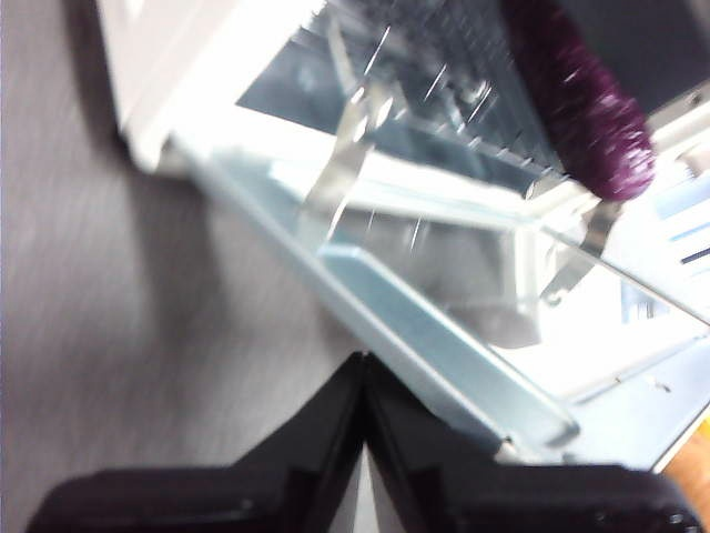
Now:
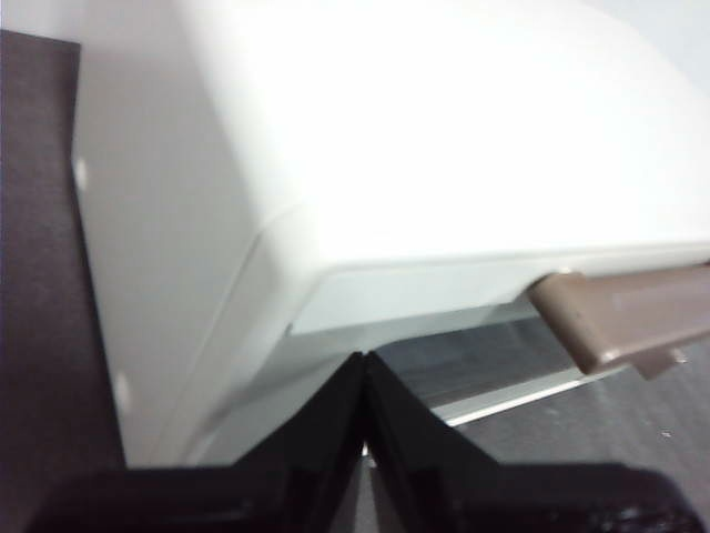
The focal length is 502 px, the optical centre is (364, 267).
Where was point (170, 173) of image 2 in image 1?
out of view
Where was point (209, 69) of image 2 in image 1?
out of view
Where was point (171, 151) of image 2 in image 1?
out of view
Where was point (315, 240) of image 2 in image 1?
out of view
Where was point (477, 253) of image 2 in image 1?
out of view
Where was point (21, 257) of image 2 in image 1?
out of view
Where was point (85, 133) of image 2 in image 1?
out of view
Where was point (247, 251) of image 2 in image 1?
out of view
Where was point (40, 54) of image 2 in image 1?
out of view
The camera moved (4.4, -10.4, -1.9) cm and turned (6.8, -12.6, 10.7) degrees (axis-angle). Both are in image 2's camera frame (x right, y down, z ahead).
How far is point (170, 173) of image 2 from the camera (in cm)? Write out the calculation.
Match in image 1: out of view, so can't triangulate
Depth by eye ≈ 14.2 cm
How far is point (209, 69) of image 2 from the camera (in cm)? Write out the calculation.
Match in image 1: out of view, so can't triangulate
Depth by eye ≈ 11.4 cm
